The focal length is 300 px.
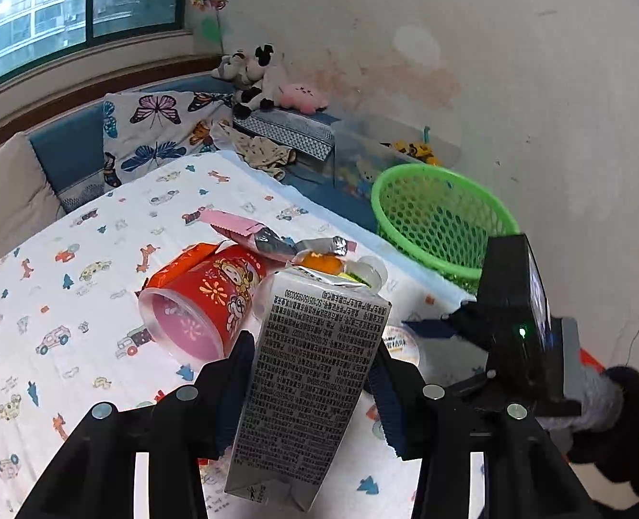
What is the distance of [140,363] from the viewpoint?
232 mm

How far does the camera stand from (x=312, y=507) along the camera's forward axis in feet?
0.55

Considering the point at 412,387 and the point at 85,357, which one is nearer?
the point at 412,387

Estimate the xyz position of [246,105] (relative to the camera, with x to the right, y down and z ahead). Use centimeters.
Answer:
(-32.4, -70.0, 118.3)

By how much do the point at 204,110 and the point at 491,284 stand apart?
1.26m

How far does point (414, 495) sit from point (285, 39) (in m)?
1.57

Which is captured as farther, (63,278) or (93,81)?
(93,81)

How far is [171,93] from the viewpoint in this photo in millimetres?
947

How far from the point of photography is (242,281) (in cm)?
25.5

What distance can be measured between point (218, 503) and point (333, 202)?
93.6 centimetres

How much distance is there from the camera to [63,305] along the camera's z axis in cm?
25.4

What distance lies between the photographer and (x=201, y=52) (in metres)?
1.47

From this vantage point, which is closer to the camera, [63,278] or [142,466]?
[142,466]

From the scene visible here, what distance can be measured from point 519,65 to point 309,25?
88.3 cm

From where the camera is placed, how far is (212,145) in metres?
1.05

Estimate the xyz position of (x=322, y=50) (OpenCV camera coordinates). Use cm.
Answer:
(2.5, -91.4, 105.8)

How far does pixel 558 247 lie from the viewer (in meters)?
0.84

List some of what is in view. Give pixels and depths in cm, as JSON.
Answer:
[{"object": "grey milk carton", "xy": [308, 383], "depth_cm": 9.6}]
